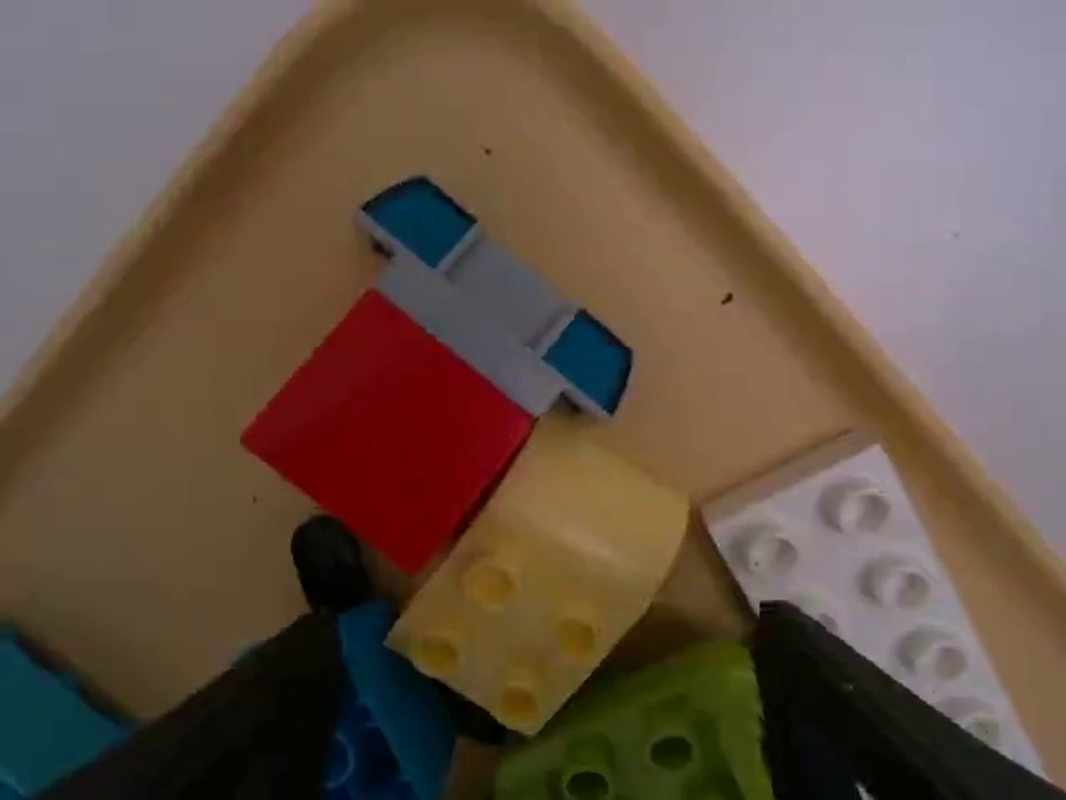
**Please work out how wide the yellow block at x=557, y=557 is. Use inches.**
1.3 inches

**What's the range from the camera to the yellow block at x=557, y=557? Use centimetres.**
10.5 centimetres

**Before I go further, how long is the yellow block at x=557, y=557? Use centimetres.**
4.9 centimetres

